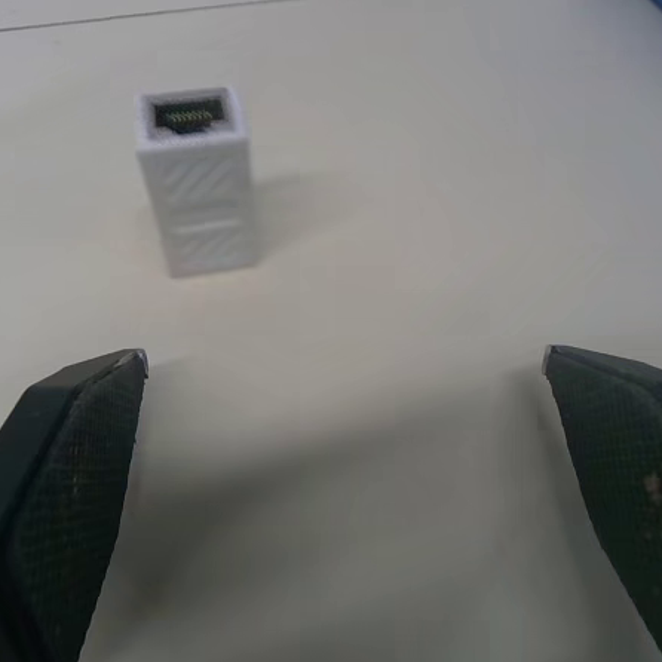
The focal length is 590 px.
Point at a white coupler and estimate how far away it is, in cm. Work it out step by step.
Pixel: (196, 178)
Opposite edges: (186, 91), (207, 274)
Size in pixels = √((207 − 186)² + (274 − 91)²) = 184 px
Actual size ≈ 3.4 cm
Distance from the camera = focal length × actual size ÷ size in pixels = 590 × 3.4 ÷ 184 = 10.9 cm
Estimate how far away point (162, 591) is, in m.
0.083
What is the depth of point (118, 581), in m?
0.084
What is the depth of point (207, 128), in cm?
10.1
